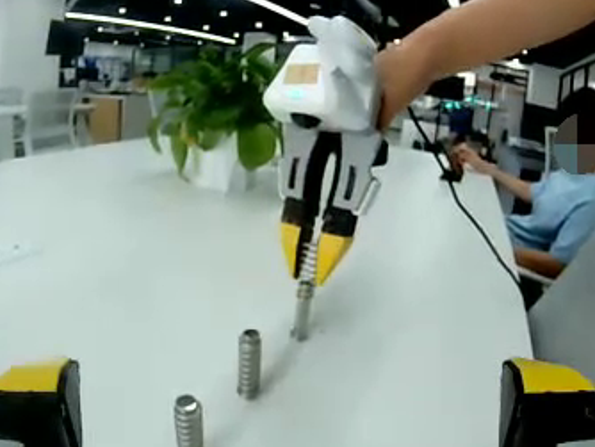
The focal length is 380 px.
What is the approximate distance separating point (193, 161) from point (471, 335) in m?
0.608

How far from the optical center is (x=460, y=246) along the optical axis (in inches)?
24.17

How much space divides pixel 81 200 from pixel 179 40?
6.204 meters

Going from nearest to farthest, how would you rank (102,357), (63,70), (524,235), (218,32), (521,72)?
1. (102,357)
2. (524,235)
3. (63,70)
4. (521,72)
5. (218,32)

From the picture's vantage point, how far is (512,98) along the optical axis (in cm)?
482.7

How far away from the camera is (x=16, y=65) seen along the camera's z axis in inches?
152.98

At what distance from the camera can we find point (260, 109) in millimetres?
666

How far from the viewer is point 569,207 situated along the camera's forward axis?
0.886 m

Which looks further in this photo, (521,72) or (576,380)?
(521,72)

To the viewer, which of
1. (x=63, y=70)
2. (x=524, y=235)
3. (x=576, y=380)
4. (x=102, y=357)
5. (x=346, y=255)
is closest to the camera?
(x=576, y=380)

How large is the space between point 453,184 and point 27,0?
5.957 meters

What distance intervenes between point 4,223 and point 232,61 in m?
0.509

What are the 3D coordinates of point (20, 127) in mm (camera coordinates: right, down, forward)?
(-2202, -743, 2341)

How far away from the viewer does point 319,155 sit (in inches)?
12.50

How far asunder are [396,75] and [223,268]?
11.66 inches

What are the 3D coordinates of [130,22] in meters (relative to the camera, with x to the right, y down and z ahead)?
(-2.756, -3.333, 5.190)

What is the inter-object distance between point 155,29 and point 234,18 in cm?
138.2

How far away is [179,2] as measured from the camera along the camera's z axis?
5.330 meters

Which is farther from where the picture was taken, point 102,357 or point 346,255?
point 346,255

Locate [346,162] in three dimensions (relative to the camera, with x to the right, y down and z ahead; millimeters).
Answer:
(39, -47, 292)

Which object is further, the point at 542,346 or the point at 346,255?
the point at 346,255

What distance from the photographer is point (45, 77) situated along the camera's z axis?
4.354 metres

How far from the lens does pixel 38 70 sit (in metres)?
4.215
